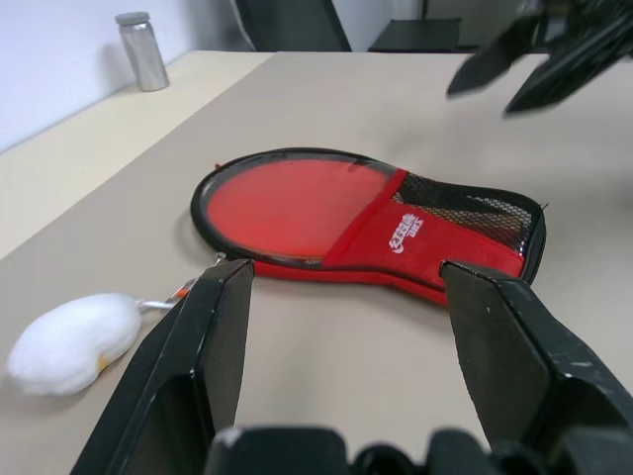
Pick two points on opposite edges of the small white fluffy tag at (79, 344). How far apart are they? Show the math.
Real size: about 4.2 cm
Edge pixels: (48, 311), (101, 369)
Size in the image = sqrt((101 - 48)^2 + (369 - 311)^2) = 79 px
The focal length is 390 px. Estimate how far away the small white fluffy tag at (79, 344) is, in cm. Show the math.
Distance from the camera = focal length * real size / size in the image = 390 * 4.2 / 79 = 20.7 cm
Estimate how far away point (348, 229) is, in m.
0.281
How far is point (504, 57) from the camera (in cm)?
26.6
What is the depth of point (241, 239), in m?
0.290
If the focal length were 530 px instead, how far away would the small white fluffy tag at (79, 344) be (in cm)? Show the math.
Distance from the camera = focal length * real size / size in the image = 530 * 4.2 / 79 = 28.2 cm
